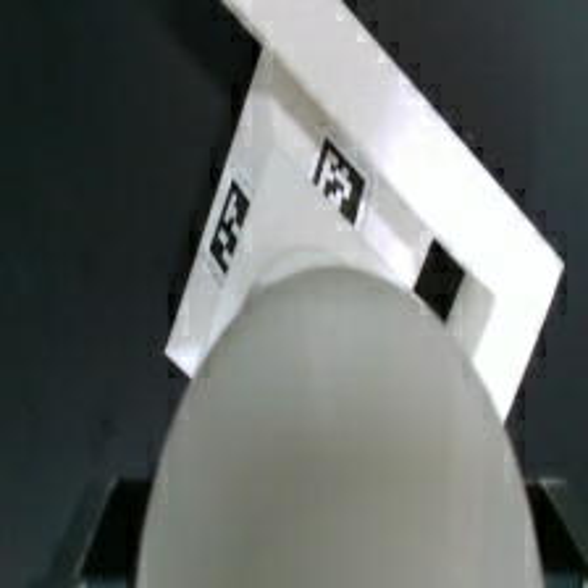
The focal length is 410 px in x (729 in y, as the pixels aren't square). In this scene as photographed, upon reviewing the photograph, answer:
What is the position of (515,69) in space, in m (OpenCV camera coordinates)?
(0.094, -0.053, 0.180)

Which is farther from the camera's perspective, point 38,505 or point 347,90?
point 38,505

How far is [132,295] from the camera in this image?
18.7 centimetres

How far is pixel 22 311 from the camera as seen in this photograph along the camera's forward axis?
7.38 inches

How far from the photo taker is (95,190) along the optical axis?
18.2 centimetres

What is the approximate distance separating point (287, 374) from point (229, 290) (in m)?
0.06

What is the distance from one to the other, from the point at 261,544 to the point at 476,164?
0.12m

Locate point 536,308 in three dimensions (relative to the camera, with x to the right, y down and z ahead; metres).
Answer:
(0.092, 0.004, 0.160)

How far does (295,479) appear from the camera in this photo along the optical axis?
0.209 ft

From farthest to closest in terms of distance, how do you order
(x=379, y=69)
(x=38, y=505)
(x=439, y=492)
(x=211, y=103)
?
(x=38, y=505) > (x=211, y=103) > (x=379, y=69) > (x=439, y=492)

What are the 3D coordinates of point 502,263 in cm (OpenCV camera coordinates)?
(7.8, -0.5, 15.8)

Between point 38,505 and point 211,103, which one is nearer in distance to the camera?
point 211,103

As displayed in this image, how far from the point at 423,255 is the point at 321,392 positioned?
12.0 centimetres

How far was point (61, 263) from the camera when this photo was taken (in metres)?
0.18

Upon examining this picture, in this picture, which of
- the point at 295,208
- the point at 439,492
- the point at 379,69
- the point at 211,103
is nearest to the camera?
the point at 439,492

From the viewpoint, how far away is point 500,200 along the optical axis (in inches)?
6.10

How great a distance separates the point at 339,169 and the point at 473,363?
68 millimetres

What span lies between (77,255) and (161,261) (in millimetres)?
37

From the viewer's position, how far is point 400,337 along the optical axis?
69 mm

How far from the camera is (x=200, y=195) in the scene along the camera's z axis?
0.18m

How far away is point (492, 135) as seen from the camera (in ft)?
0.60

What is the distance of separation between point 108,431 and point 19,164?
77mm

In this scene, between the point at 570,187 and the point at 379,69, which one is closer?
the point at 379,69
